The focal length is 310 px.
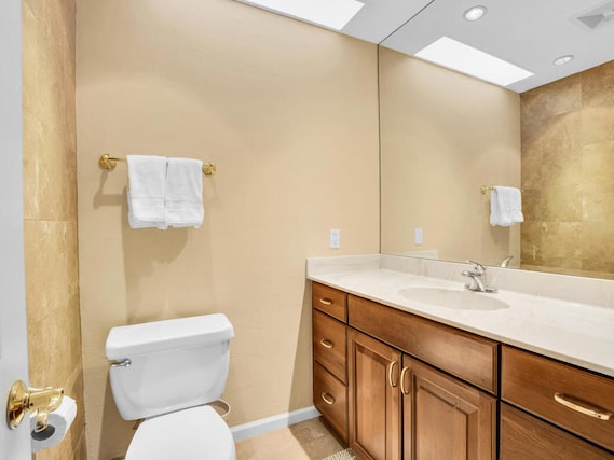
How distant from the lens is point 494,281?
1465mm

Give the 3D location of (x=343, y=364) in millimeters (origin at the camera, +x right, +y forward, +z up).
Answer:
(188, 1557, -681)

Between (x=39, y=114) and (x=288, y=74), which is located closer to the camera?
(x=39, y=114)

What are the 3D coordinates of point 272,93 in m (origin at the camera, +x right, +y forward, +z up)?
(-0.19, 1.75, 0.77)

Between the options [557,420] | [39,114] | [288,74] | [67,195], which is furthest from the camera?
[288,74]

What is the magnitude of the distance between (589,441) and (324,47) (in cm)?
207

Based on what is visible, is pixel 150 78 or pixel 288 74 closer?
pixel 150 78

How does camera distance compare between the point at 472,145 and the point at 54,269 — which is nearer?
the point at 54,269

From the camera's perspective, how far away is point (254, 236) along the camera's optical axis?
5.58 ft

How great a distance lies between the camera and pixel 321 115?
1.88 m

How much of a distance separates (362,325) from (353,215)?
796mm

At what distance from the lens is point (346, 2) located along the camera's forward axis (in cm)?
169

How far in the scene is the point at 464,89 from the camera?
1.69 meters

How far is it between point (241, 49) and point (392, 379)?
1777 mm

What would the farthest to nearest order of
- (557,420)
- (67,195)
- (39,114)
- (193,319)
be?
(193,319), (67,195), (39,114), (557,420)

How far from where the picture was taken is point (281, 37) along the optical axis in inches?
69.7

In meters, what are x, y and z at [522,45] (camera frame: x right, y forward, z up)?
(0.96, 1.35, 0.82)

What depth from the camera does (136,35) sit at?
146 cm

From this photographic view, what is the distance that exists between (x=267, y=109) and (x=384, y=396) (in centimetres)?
154

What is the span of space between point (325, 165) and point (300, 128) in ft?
0.86

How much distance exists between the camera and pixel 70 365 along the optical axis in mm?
1202

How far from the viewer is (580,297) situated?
1.16 m

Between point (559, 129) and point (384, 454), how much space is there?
1524 mm
